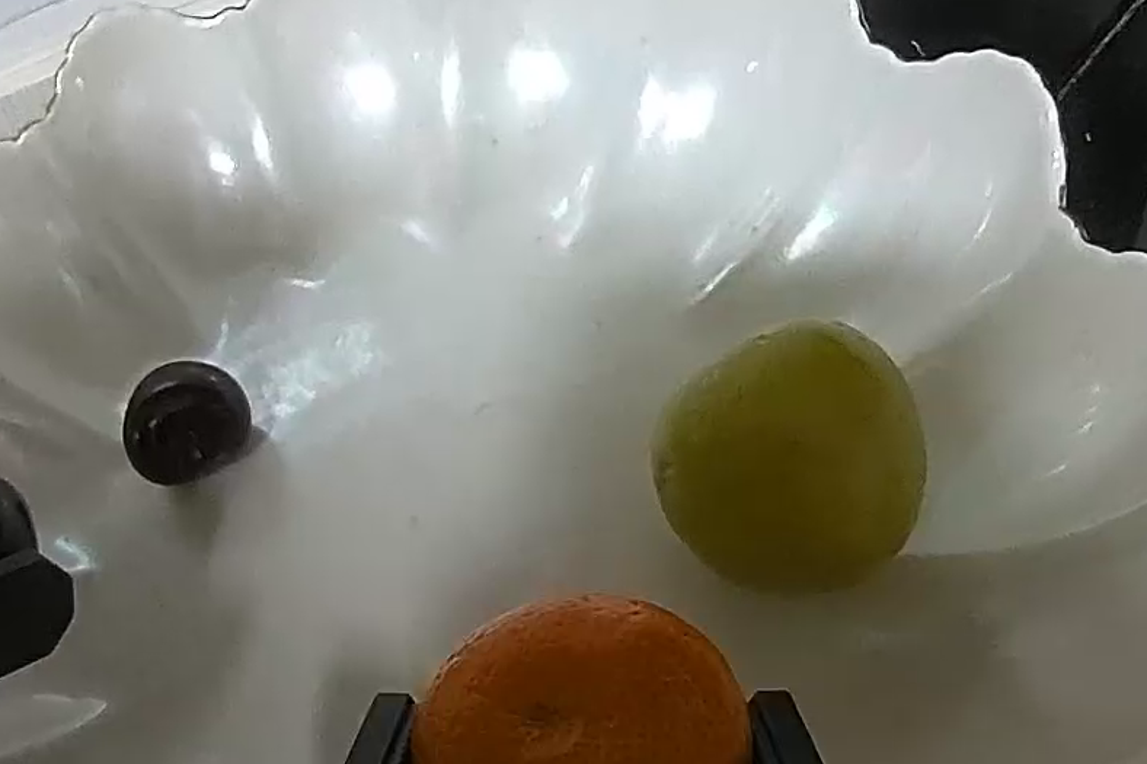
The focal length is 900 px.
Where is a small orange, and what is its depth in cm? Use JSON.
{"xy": [580, 735], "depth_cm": 9.8}
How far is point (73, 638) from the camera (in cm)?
16.9
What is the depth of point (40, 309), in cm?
19.4
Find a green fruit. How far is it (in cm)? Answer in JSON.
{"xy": [789, 453], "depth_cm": 13.7}
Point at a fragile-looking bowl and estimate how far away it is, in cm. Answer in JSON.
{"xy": [475, 204], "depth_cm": 22.0}
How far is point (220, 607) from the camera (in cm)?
17.6
